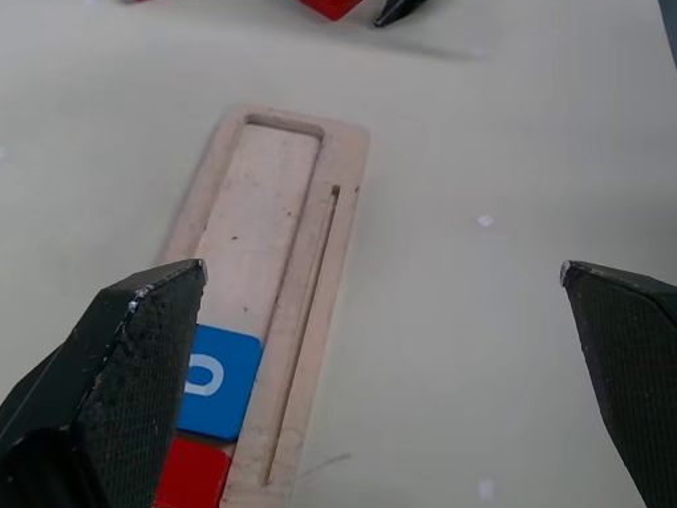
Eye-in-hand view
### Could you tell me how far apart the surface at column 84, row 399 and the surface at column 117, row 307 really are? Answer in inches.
0.6 in

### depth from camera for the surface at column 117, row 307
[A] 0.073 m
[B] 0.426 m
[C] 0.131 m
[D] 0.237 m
[A]

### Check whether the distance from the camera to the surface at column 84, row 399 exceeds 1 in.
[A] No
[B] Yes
[B]

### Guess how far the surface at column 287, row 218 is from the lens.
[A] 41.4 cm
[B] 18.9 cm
[B]

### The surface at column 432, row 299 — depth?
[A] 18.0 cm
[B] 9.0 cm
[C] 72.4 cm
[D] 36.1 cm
[A]

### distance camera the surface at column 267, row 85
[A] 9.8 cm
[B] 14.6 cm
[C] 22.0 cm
[C]

